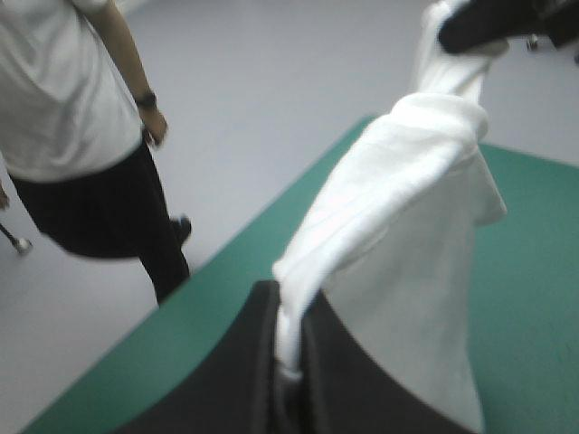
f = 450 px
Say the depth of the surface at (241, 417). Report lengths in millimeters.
Its depth is about 62mm.
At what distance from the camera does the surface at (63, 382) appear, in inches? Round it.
Close to 69in.
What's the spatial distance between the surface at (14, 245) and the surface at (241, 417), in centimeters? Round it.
Just about 286cm.
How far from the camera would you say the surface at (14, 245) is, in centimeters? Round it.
Looks like 249cm.
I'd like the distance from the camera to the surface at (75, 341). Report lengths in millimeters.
I'd estimate 1881mm.
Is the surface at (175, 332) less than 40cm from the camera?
nope
